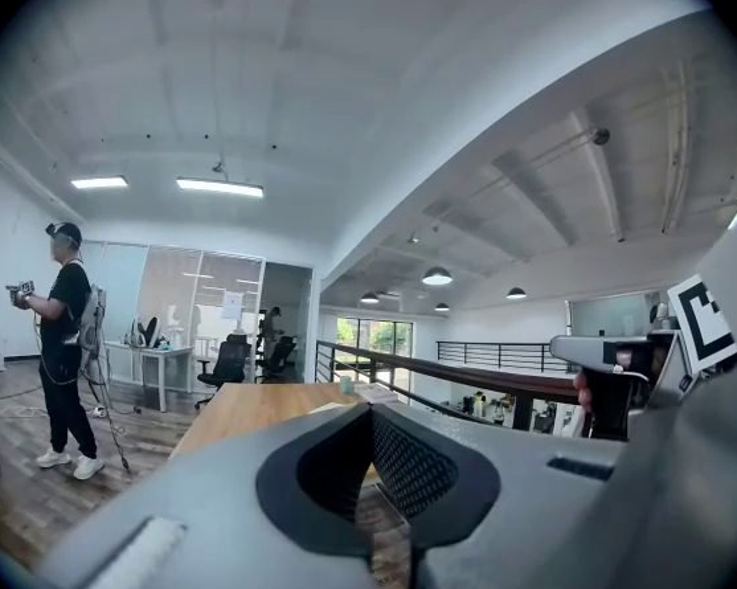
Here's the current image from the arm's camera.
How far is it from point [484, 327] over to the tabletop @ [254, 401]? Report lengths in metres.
7.35 metres.

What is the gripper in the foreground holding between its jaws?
Nothing; it appears empty.

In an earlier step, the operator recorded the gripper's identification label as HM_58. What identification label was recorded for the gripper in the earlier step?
HM_58

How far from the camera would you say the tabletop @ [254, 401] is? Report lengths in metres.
0.88 metres.

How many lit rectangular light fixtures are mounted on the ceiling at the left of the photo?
There are two lit rectangular light fixtures.

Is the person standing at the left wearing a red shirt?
No, the shirt is black.

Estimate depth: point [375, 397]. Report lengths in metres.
1.00 metres.

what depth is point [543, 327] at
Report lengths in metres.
4.71 metres.

